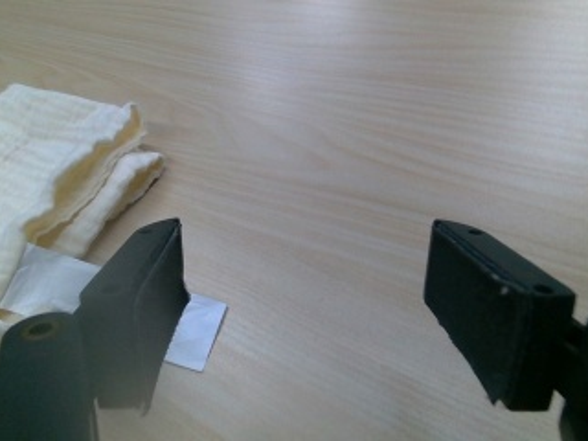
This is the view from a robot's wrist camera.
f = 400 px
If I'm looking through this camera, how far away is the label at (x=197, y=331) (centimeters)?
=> About 16.0 centimeters.
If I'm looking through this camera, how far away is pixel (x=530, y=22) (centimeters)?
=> About 26.7 centimeters.
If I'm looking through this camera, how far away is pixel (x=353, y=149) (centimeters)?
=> About 21.4 centimeters.
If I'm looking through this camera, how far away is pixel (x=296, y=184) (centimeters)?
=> About 20.3 centimeters.
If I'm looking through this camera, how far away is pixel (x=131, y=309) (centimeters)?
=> About 6.5 centimeters.
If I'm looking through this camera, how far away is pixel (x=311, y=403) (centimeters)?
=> About 13.9 centimeters.
